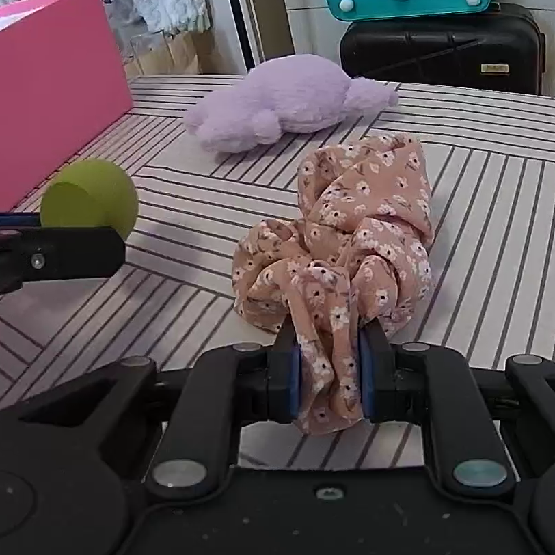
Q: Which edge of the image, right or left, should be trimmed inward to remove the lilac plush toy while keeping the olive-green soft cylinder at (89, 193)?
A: right
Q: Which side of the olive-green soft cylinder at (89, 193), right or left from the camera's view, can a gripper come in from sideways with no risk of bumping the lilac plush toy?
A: left
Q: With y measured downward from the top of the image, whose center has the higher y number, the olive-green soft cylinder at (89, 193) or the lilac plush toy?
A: the olive-green soft cylinder
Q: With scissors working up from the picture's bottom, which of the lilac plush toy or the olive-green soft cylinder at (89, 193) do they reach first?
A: the olive-green soft cylinder
